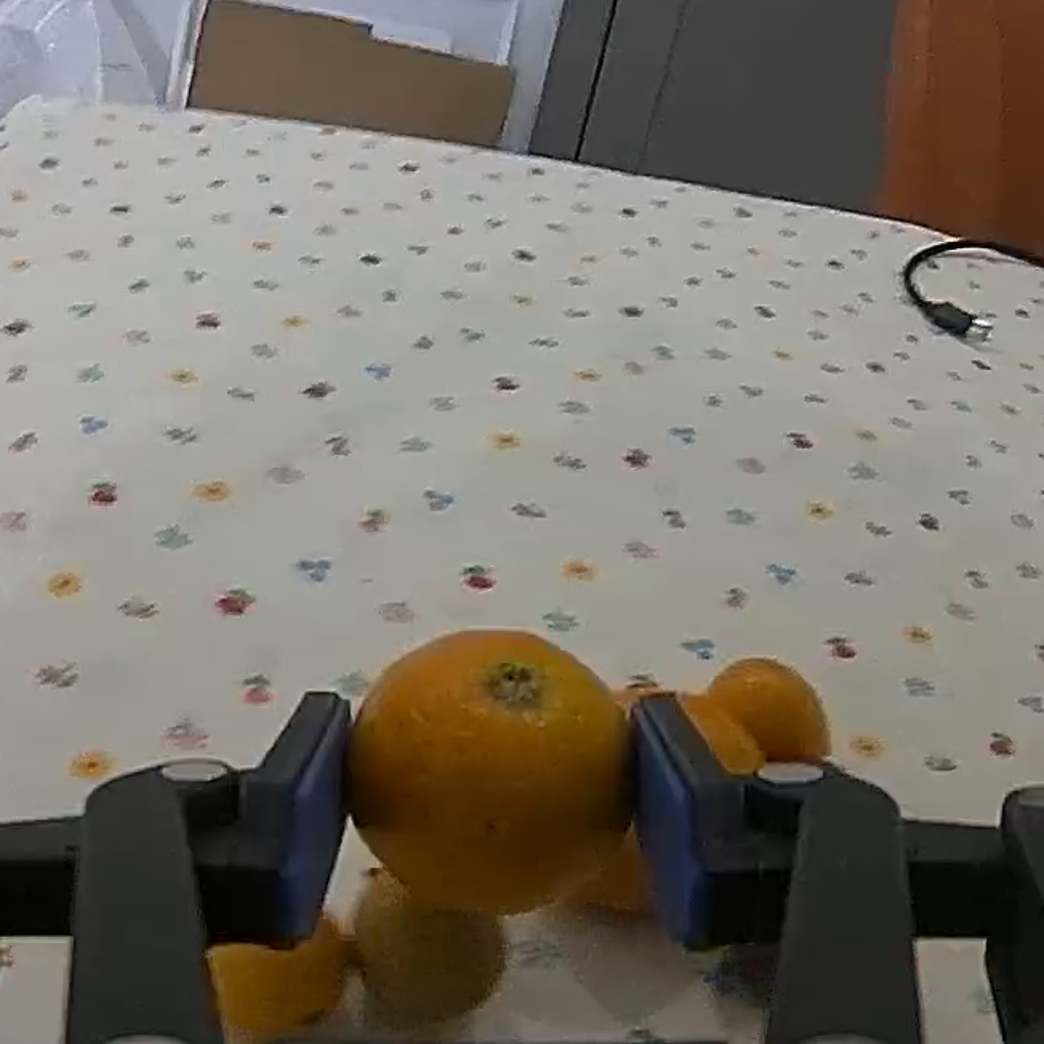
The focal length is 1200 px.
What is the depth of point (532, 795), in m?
0.126
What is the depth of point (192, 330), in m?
0.334
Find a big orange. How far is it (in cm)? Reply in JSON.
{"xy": [487, 745], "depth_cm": 12.7}
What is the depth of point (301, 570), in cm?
26.0
